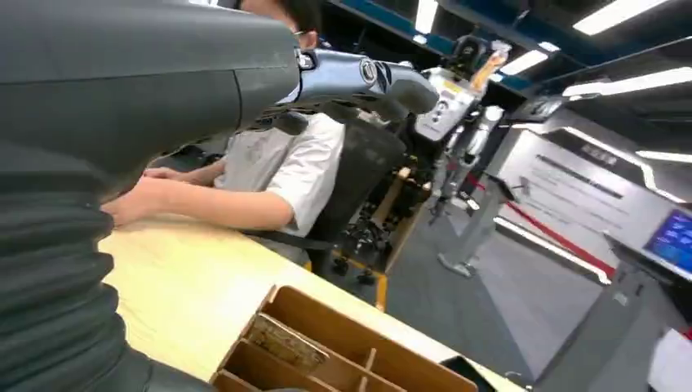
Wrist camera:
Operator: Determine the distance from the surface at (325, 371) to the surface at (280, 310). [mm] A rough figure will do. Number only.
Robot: 65
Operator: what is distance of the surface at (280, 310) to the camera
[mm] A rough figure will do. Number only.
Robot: 306
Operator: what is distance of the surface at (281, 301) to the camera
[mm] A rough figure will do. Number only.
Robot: 305
